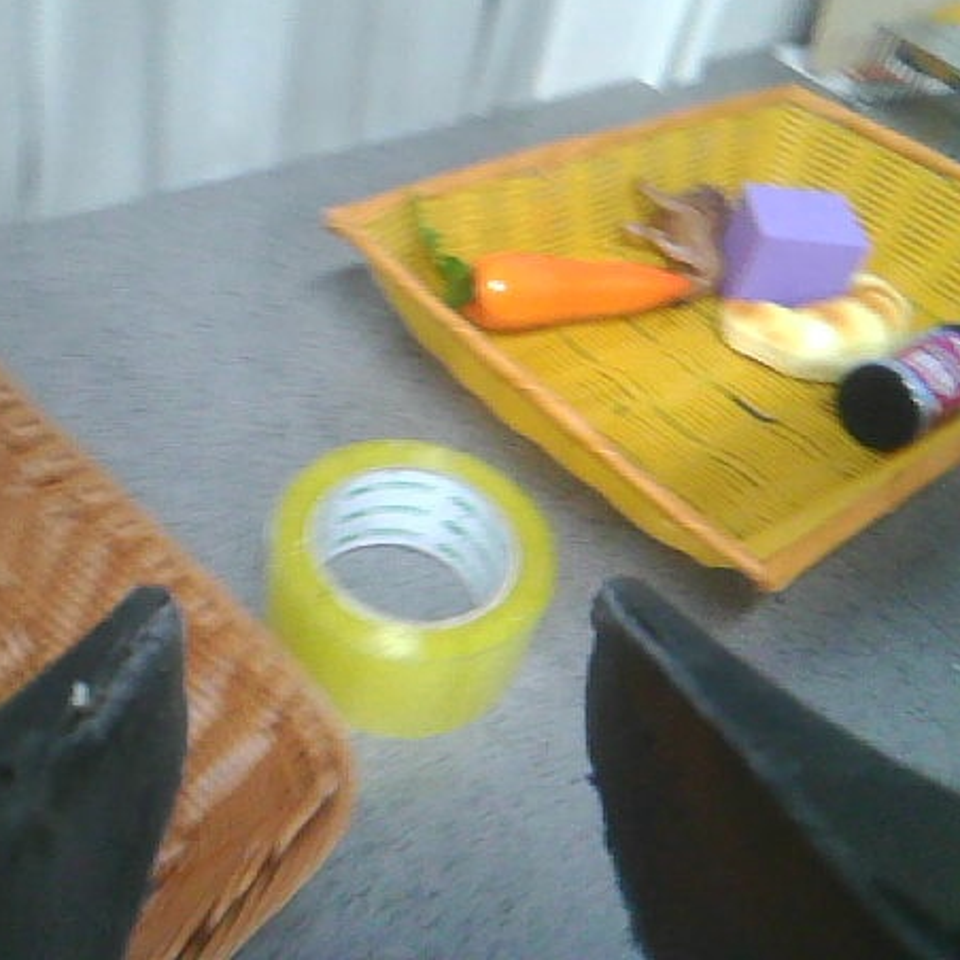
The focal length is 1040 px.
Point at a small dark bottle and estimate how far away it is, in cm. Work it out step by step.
Location: (920, 383)
Edges: (902, 349), (944, 420)
Span in the image = √((944 - 902)² + (420 - 349)²) = 82 px
Real span ≈ 4.1 cm
Depth = focal length × real span / span in the image = 1040 × 4.1 / 82 = 52.0 cm
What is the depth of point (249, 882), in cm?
28.0
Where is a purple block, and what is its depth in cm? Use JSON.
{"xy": [795, 241], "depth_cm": 57.8}
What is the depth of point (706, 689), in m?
0.09
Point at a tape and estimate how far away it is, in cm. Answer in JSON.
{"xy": [410, 576], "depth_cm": 45.5}
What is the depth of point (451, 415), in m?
0.53
